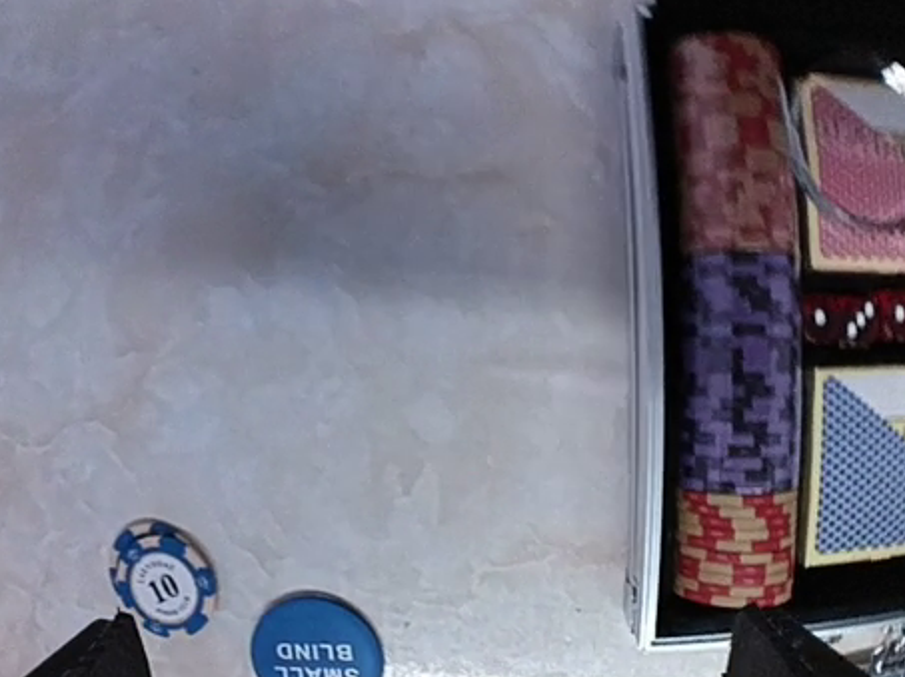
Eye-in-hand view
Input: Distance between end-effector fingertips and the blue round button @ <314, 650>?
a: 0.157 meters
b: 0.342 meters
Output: a
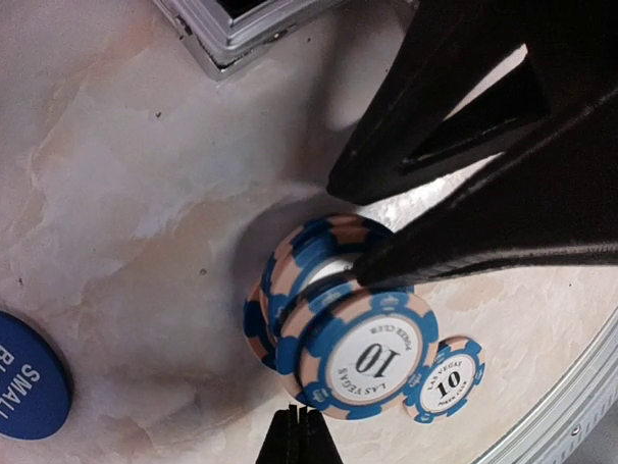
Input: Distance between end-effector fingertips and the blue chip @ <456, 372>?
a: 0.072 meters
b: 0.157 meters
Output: a
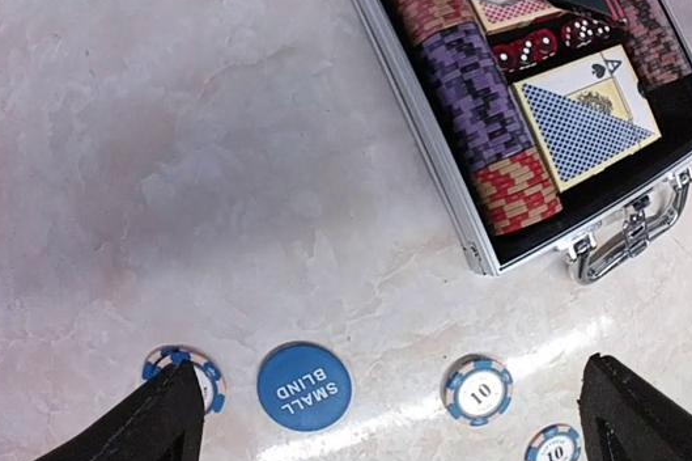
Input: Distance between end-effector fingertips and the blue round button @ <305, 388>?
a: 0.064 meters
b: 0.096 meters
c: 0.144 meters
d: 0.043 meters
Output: c
